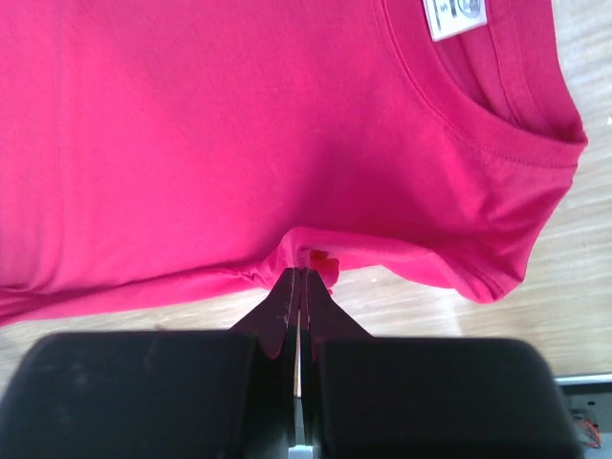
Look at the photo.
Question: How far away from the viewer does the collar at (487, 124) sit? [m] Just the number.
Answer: 0.208

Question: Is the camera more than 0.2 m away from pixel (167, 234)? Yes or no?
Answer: yes

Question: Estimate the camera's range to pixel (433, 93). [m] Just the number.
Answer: 0.207

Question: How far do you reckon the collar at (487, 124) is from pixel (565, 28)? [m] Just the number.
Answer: 0.055

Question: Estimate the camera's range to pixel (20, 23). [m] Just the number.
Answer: 0.233

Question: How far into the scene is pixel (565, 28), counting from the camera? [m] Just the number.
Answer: 0.183

